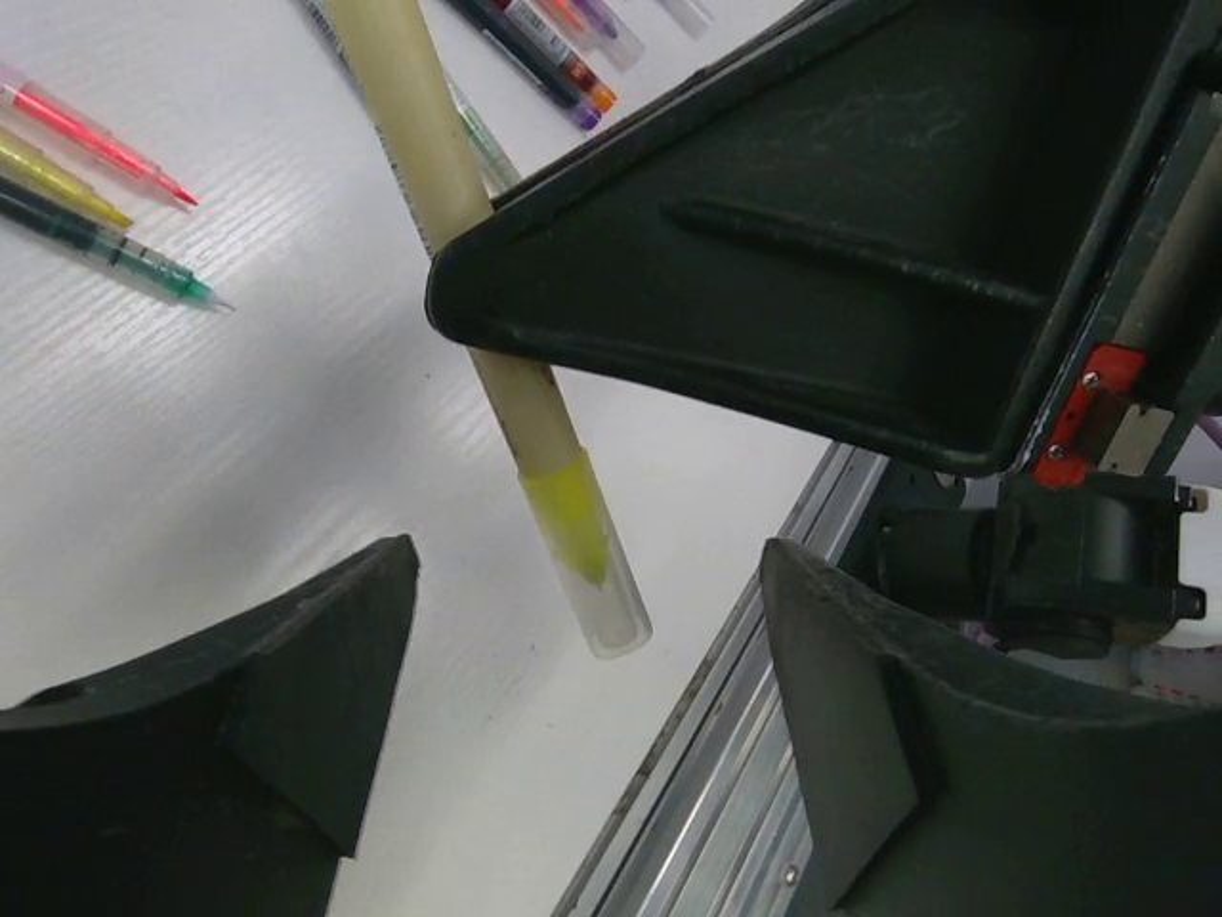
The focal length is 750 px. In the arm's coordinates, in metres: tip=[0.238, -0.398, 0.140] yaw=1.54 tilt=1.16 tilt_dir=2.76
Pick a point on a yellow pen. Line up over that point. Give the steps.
Yellow pen: pixel (62, 186)
Spot straight below the gripper: (360, 562)
Error right in the image ~ -0.089 m
Error up in the image ~ 0.098 m
Image right, in the arm's axes = (cos(yaw), sin(yaw)) = (cos(1.54), sin(1.54)) = (0.031, 1.000)
Image up, in the arm's axes = (-sin(yaw), cos(yaw)) = (-1.000, 0.031)
Move = error right * image right + error up * image up = -0.089 * (0.031, 1.000) + 0.098 * (-1.000, 0.031) = (-0.101, -0.086) m
Goal = tip + move = (0.238, -0.398) + (-0.101, -0.086) = (0.137, -0.484) m
Length of the move = sqrt((-0.101)**2 + (-0.086)**2) = 0.133 m
Already lined up (within 0.02 m)? 0.133 >= 0.02, so no
